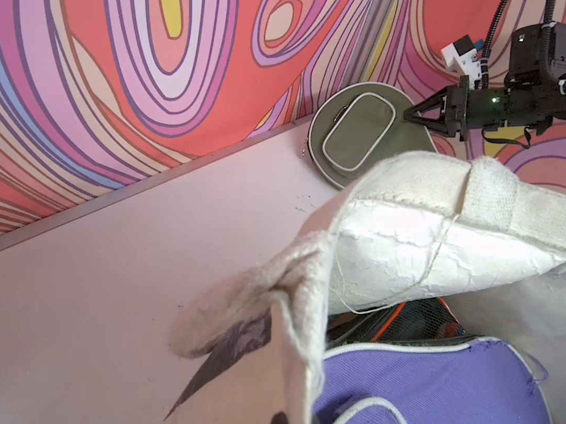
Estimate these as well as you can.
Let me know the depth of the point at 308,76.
28.7 in

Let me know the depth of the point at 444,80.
28.3 in

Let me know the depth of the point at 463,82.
22.2 in

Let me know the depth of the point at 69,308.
14.9 in

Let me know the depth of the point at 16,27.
13.2 in

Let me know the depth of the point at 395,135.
24.8 in

